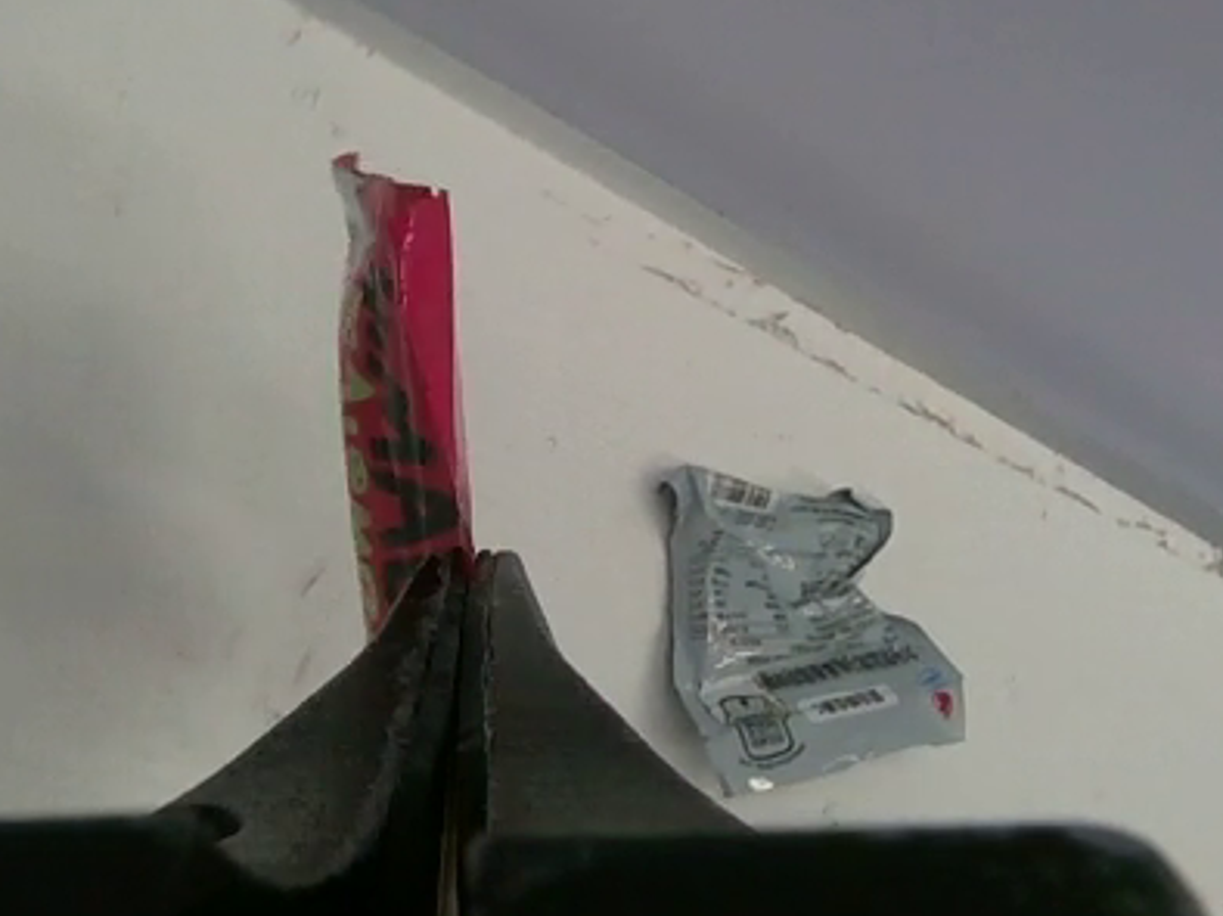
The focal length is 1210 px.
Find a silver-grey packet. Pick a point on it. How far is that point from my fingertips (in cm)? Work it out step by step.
Where the fingertips would meet: pixel (477, 576), depth: about 14.8 cm
Silver-grey packet: pixel (805, 684), depth: about 33.4 cm
Forward = object depth - fingertip depth = 33.4 - 14.8 = 18.6 cm
Right of the fingertips: about 8.0 cm
Down from the fingertips: about 6.1 cm
Straight-line distance = sqrt(forward^2 + right^2 + down^2) = sqrt(18.6^2 + 8.0^2 + 6.1^2) = 21.1 cm
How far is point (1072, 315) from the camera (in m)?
0.432
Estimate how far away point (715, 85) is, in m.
0.376
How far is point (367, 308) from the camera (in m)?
0.143
